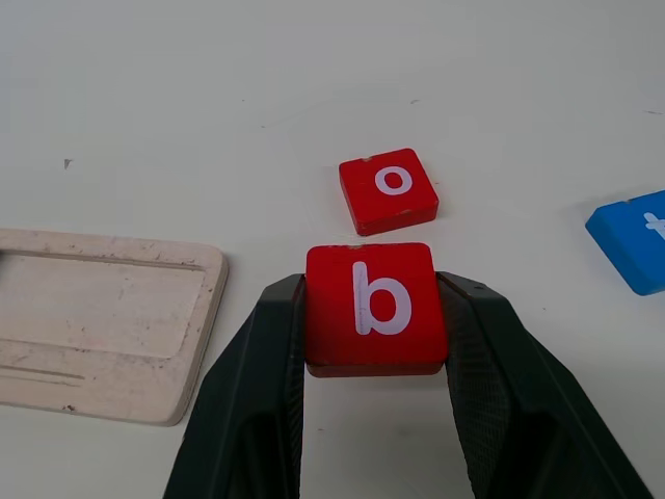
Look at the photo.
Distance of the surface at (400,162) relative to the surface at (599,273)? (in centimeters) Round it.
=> 8 centimeters
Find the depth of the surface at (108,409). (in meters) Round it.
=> 0.13 meters
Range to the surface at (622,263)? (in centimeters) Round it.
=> 14 centimeters
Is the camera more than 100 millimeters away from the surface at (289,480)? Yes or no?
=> No
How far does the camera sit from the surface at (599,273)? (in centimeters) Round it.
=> 14 centimeters
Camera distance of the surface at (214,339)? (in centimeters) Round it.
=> 14 centimeters
